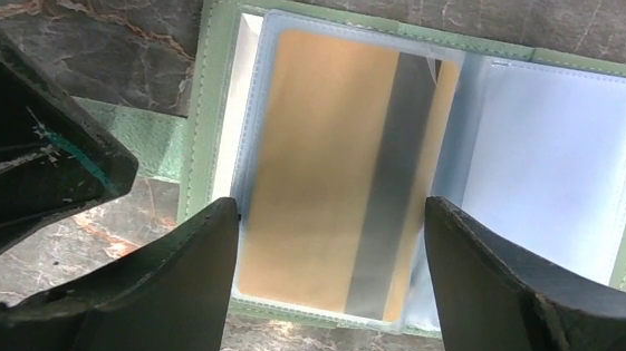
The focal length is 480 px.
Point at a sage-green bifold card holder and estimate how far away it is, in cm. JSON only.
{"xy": [363, 114], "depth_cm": 14.5}
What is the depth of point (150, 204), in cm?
15.7
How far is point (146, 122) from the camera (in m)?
0.150
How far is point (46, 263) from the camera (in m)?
0.158
